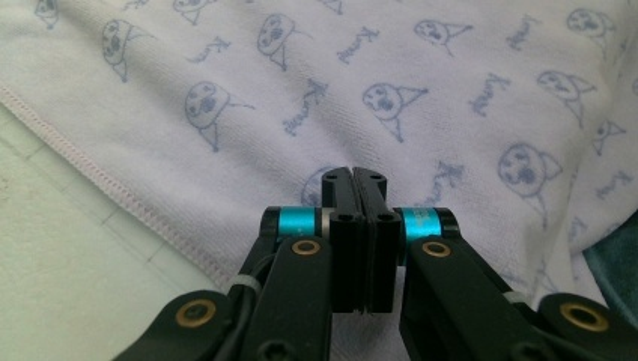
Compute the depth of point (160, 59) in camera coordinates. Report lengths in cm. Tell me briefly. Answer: That's 13.9 centimetres.
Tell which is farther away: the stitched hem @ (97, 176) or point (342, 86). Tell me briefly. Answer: Point (342, 86) is further.
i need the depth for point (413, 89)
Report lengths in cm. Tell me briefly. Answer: Close to 15.1 centimetres.
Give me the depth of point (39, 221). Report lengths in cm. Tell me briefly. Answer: 11.4 centimetres.
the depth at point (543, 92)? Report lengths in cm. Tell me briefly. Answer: Depth: 15.7 centimetres.
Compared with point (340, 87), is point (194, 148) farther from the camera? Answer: no
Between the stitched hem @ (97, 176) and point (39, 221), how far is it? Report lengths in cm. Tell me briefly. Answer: Looks like 2.3 centimetres.
